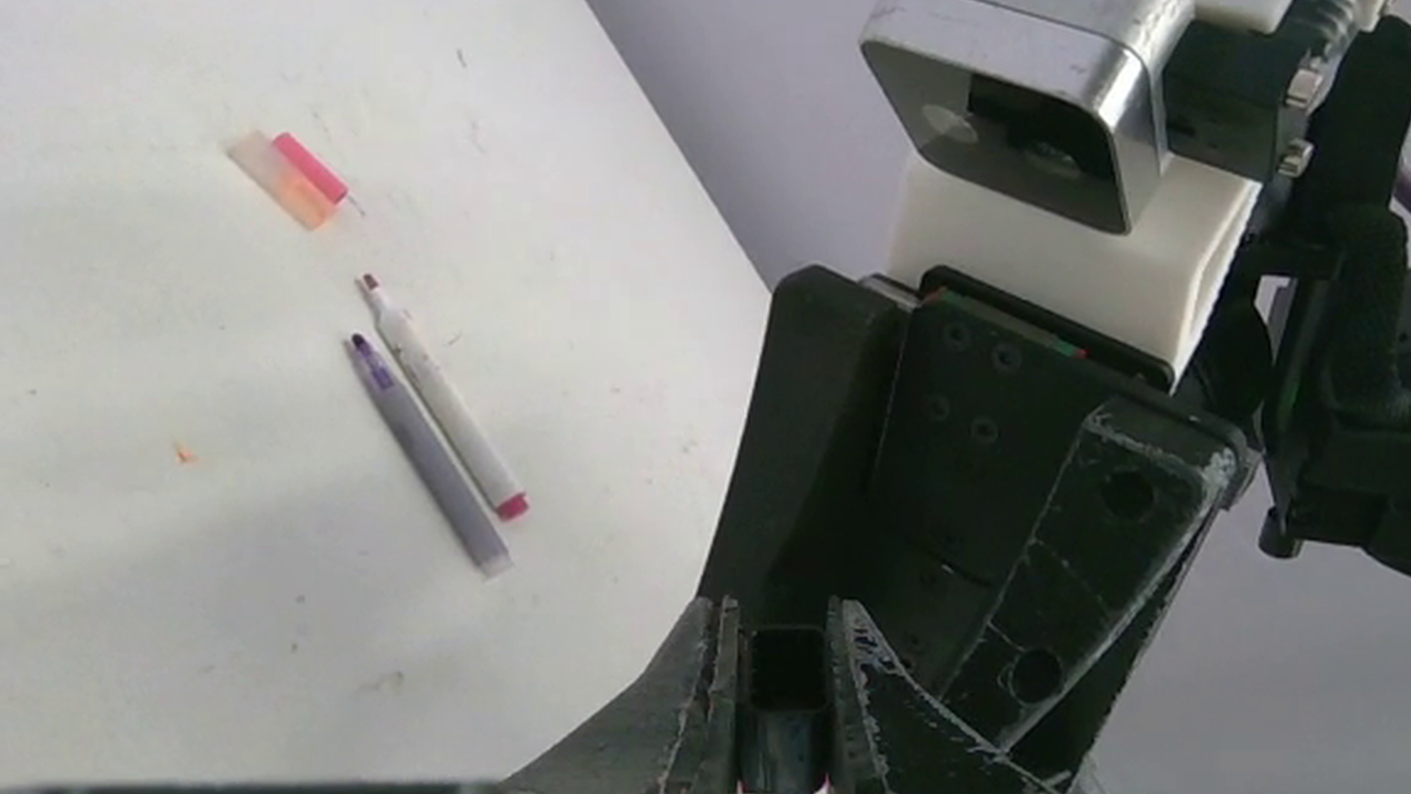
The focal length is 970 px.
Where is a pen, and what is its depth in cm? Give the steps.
Position in the image: (483, 544)
Edges: (355, 338), (500, 569)
Size in pixels = √((500 - 355)² + (569 - 338)²) = 273 px
Real size ≈ 10.3 cm
Distance from the camera = focal length × real size / size in pixels = 970 × 10.3 / 273 = 36.6 cm
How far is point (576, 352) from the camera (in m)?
0.466
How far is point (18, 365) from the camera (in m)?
0.272
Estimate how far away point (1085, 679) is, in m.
0.172
